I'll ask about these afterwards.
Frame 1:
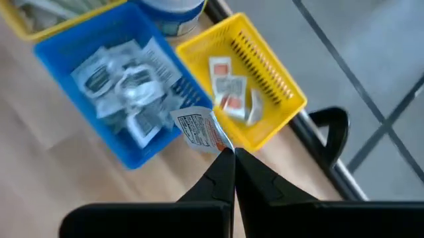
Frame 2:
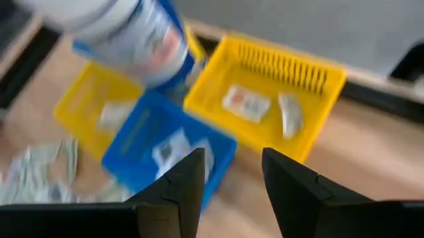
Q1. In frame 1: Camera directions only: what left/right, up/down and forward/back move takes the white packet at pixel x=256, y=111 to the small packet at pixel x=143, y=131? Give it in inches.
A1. left by 5.5, down by 0.9 and back by 2.7

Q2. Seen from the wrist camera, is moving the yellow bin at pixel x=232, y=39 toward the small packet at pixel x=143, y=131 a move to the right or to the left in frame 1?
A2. left

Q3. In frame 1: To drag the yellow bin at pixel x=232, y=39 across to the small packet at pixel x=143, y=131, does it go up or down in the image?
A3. down

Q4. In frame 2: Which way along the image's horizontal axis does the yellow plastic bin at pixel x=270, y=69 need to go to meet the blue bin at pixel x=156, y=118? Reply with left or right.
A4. left

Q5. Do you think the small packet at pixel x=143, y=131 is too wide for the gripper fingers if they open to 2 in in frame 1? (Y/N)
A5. N.

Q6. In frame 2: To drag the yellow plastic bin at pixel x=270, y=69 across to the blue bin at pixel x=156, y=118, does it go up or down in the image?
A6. down

